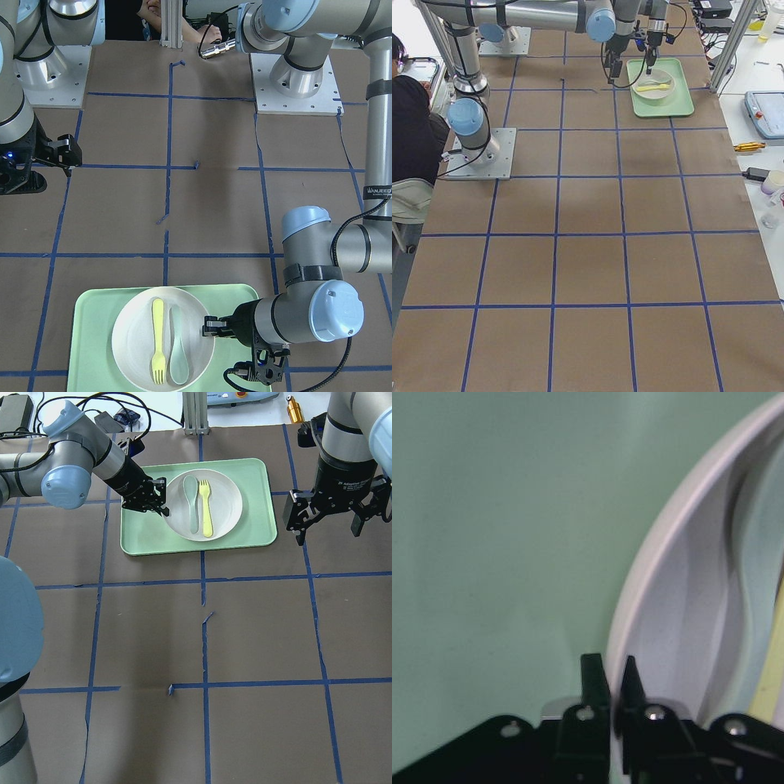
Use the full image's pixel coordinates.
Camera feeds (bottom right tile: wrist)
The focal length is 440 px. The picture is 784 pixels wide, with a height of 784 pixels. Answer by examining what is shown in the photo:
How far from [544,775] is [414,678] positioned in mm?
79

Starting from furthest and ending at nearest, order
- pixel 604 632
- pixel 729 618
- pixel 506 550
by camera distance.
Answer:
pixel 729 618 → pixel 604 632 → pixel 506 550

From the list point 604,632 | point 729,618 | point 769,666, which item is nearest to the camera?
point 604,632

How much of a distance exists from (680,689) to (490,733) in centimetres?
12.1

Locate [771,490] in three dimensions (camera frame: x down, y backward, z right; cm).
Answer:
(-4.0, -17.8, 7.4)

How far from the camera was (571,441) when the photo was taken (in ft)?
0.49

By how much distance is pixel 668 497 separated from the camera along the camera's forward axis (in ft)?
0.58

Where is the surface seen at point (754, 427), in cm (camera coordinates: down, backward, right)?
(-5.5, -15.0, 5.8)

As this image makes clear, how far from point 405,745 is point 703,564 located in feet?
0.44

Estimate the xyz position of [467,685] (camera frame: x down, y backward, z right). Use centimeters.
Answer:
(3.5, -15.6, -4.3)

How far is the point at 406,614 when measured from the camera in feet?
0.45

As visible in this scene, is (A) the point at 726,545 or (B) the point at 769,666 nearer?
(A) the point at 726,545

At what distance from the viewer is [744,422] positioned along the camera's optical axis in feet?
0.53

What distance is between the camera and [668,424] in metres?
0.17

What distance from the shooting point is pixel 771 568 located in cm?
20.2

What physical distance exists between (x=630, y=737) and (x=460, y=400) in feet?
0.36

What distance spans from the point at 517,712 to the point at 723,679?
0.341 feet

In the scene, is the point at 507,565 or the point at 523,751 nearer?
the point at 523,751

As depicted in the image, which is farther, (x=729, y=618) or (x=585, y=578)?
(x=729, y=618)

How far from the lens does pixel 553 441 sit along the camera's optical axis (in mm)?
146

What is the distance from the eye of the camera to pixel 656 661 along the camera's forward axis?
0.19 metres

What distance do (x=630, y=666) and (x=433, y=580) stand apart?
2.74 inches

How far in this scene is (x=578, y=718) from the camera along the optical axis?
4.35 inches
